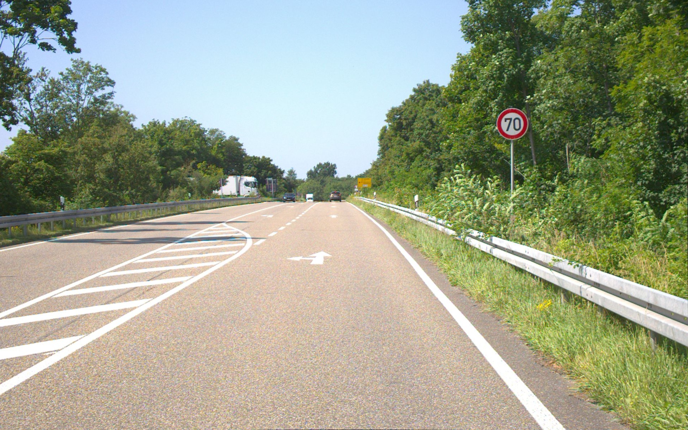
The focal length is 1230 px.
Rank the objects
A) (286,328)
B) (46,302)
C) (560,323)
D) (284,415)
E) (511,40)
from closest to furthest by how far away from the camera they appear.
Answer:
(284,415)
(560,323)
(286,328)
(46,302)
(511,40)

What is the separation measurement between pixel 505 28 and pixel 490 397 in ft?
111

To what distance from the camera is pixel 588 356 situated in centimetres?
974

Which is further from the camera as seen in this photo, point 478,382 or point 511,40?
point 511,40

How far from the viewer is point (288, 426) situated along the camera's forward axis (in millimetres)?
7977

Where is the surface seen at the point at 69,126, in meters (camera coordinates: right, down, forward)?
(-15.88, -4.87, 71.73)

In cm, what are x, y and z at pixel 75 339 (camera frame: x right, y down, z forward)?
(-266, 128, 1226)

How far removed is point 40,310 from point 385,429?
8.58m

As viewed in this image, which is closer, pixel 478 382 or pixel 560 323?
pixel 478 382

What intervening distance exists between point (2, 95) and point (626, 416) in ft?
127

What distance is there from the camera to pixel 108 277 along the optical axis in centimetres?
2090

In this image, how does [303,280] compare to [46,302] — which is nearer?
[46,302]

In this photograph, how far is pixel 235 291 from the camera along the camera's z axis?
711 inches

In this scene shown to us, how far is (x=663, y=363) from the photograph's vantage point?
8.55 meters

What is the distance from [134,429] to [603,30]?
36.4m

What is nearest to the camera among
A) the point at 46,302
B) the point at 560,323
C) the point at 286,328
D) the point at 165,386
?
the point at 165,386

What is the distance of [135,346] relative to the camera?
1177 cm

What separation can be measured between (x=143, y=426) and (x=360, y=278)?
12.9m

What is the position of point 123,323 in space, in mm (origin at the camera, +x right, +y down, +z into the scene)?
(-2458, 1263, 13826)

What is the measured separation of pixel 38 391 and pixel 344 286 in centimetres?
1004

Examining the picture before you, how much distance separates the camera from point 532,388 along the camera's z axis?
939 centimetres

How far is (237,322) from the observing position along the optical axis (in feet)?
45.7

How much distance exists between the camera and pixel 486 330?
13259 millimetres
